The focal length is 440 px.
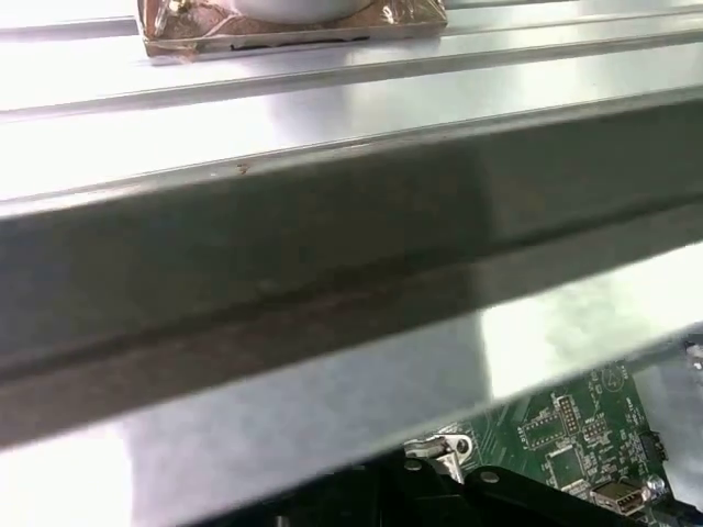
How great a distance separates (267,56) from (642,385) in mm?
259

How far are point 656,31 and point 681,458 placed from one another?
0.876 feet

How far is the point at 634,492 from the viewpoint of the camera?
0.18 meters

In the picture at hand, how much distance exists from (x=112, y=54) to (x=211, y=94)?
0.159 ft

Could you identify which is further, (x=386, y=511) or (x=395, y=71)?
(x=395, y=71)

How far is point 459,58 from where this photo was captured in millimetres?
243

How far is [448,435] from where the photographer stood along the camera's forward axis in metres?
0.18

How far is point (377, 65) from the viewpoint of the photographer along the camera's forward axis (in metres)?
0.23

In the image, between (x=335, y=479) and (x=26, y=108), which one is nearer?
(x=335, y=479)

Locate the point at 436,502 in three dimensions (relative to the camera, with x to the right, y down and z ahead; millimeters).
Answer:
(19, 51, 95)

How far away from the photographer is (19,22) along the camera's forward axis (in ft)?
0.64

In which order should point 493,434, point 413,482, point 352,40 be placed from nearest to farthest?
1. point 413,482
2. point 493,434
3. point 352,40

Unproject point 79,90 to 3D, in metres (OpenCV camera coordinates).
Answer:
(-0.124, -0.081, 0.196)

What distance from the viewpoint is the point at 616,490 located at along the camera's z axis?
18.9cm

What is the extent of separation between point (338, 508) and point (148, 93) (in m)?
0.19

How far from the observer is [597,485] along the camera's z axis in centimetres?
19.4

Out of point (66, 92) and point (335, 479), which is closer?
point (335, 479)

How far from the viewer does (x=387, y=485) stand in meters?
0.11

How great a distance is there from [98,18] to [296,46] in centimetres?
9.2

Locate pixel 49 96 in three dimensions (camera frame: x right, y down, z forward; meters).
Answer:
(-0.136, -0.078, 0.193)

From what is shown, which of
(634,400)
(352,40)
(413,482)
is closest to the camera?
(413,482)

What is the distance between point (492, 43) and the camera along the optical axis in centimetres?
25.3

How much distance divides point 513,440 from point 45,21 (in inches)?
11.12
